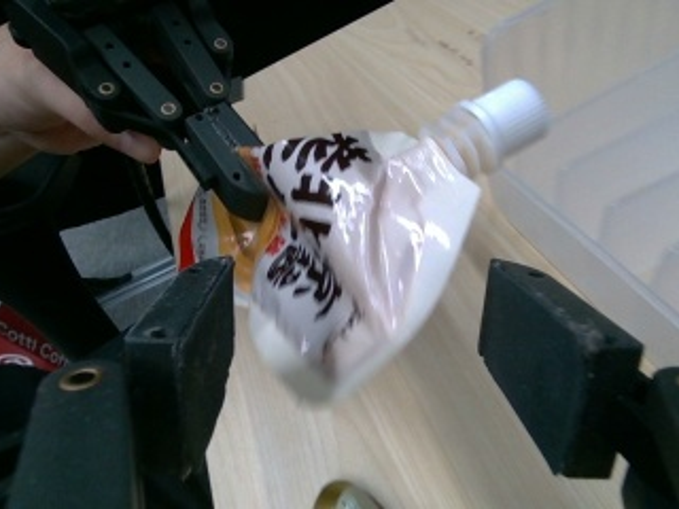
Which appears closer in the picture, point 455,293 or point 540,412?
point 540,412

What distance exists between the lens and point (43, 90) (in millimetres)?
197

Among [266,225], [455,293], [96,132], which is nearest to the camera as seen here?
[266,225]

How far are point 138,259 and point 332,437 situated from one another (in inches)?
47.37

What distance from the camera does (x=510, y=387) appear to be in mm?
92

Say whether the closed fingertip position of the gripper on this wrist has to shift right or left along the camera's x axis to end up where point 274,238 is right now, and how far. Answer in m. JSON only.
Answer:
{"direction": "left", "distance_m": 0.024}

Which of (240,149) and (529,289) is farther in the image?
(240,149)

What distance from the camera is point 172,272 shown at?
3.977 ft

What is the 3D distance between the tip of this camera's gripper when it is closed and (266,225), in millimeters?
56

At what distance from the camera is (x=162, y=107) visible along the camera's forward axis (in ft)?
0.532

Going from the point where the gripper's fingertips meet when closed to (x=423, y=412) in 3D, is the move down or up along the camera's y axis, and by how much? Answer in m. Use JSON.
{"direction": "down", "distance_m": 0.063}

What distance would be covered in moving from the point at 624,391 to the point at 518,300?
0.074 ft

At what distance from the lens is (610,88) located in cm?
24.8

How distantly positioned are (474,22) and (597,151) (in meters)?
0.203

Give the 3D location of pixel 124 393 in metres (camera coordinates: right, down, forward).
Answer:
(-0.028, 0.018, 0.059)

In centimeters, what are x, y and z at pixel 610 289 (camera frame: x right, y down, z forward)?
(10.5, 1.4, 18.5)

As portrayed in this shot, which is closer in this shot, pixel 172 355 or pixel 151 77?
pixel 172 355

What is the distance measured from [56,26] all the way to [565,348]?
0.189 m

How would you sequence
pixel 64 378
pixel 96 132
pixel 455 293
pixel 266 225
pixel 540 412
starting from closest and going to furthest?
pixel 64 378, pixel 540 412, pixel 266 225, pixel 96 132, pixel 455 293

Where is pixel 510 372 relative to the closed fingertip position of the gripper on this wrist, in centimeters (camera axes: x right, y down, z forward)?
(3.1, 1.6, -2.1)

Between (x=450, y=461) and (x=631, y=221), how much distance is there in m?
0.141

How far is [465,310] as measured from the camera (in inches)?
9.07

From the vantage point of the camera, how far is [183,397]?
6.4 centimetres

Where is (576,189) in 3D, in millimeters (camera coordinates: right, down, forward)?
(118, -32, 237)

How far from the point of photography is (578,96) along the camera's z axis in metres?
0.245

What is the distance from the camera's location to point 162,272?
122.2 cm

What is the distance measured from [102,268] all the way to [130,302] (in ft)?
0.609
